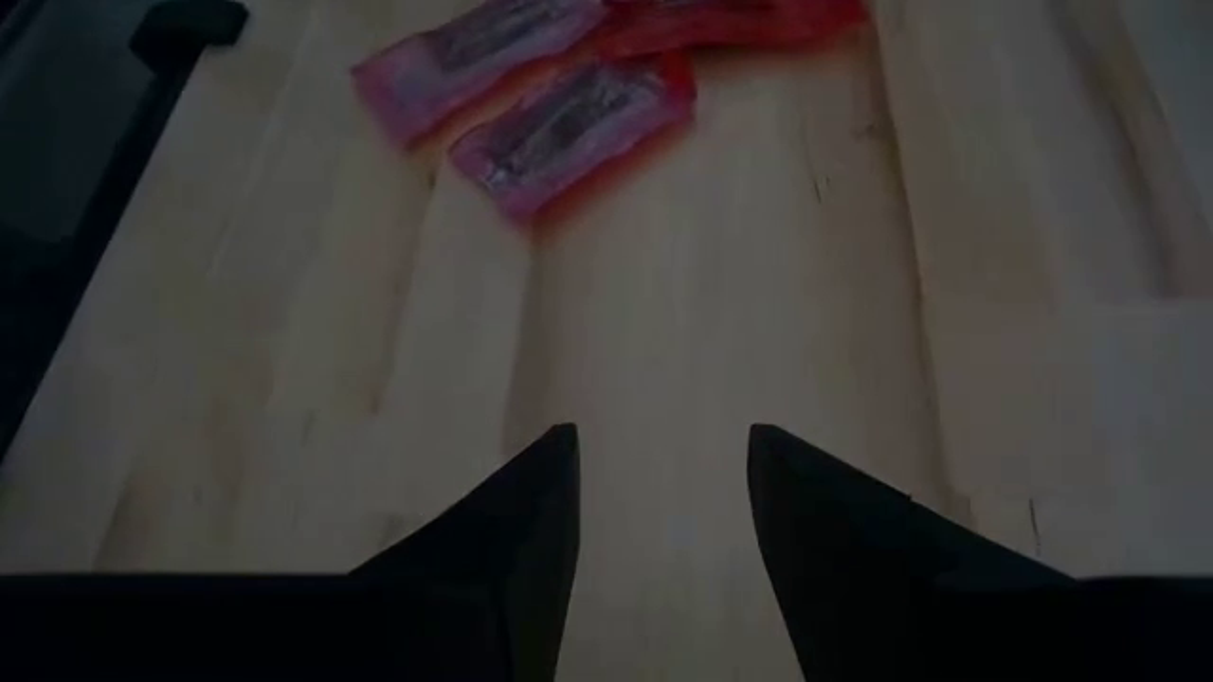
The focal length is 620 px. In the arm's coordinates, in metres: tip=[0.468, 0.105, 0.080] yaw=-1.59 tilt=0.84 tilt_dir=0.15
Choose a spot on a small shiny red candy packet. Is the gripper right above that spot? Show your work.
Small shiny red candy packet: at (431, 74)
Where the gripper would land: (697, 534)
Error right in the image ≈ -0.107 m
Error up in the image ≈ 0.202 m
Image right, in the arm's axes = (cos(yaw), sin(yaw)) = (cos(-1.59), sin(-1.59)) = (-0.019, -1.000)
Image up, in the arm's axes = (-sin(yaw), cos(yaw)) = (1.000, -0.019)
Move = error right × image right + error up × image up = -0.107 × (-0.019, -1.000) + 0.202 × (1.000, -0.019) = (0.204, 0.103) m
Target = tip + move = (0.468, 0.105) + (0.204, 0.103) = (0.672, 0.208) m
Length of the move = √(0.204² + 0.103²) = 0.229 m
Lined up (within 0.02 m)? 0.229 ≥ 0.02, so no
